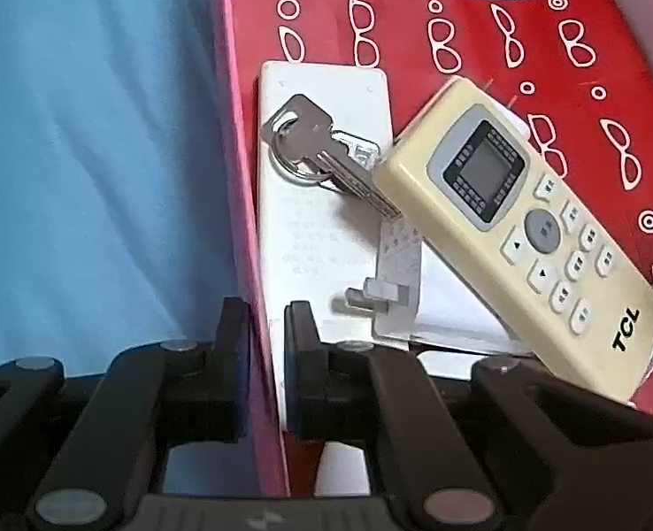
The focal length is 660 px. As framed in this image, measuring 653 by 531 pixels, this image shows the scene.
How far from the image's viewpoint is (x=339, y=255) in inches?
8.77

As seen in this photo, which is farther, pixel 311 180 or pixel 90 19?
pixel 90 19

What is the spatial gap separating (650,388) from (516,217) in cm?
9.0

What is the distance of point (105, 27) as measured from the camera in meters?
0.27

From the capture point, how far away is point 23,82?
0.826 ft

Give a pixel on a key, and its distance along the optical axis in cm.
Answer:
[311, 147], 23.3 cm

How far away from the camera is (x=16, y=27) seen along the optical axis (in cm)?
26.1

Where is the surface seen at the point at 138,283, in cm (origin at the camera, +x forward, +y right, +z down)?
(23.4, -6.7, 0.7)

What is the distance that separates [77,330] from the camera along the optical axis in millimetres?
223

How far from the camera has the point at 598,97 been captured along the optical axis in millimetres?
278

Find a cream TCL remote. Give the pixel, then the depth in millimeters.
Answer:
(518, 225), 210 millimeters

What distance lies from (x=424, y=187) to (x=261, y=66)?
0.09 meters

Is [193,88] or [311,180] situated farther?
[193,88]

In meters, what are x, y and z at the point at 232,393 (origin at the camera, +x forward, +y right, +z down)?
(0.096, -0.014, 0.019)

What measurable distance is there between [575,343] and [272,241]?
0.11 m

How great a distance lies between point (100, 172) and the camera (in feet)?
0.80

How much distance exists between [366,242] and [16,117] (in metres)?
0.15

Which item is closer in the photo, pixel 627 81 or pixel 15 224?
pixel 15 224

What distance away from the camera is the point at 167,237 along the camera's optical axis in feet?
0.79
